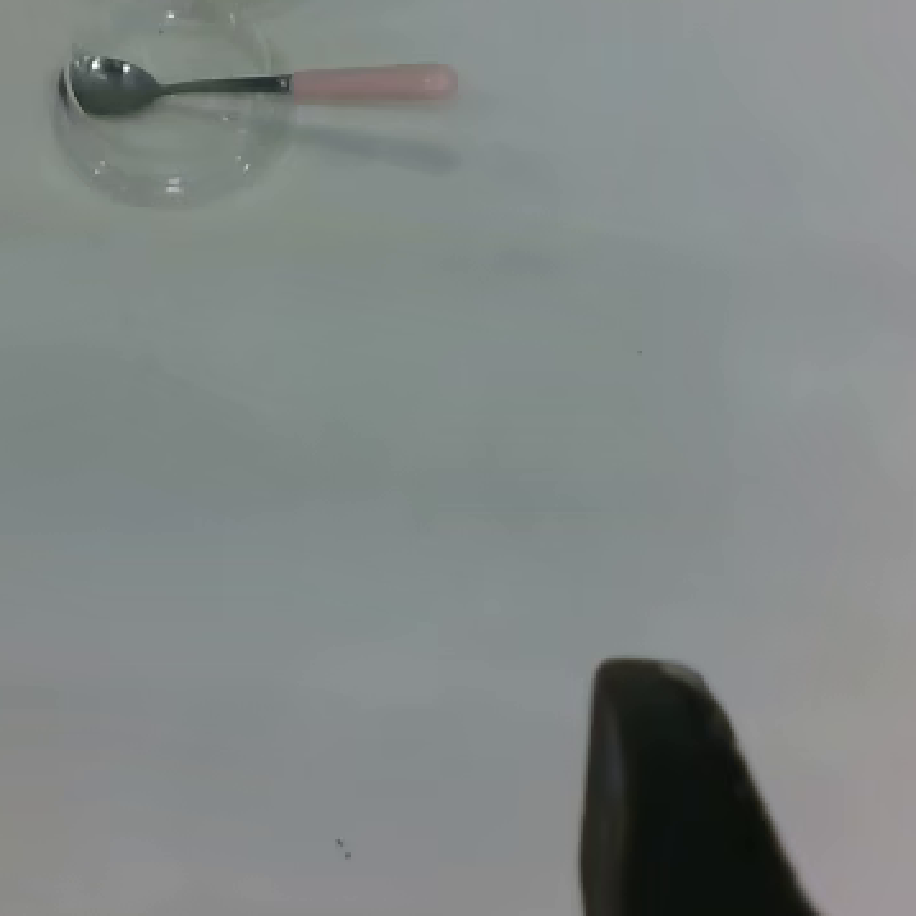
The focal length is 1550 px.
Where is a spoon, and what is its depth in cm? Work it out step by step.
Position in the image: (111, 88)
Edge pixels: (70, 86), (456, 86)
Size in pixels = 456 - 70 = 386 px
True size ≈ 14.2 cm
Depth = focal length * true size / size in pixels = 1550 * 14.2 / 386 = 57.0 cm
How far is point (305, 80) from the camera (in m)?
0.577
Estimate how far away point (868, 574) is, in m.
0.481
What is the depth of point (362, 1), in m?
0.595
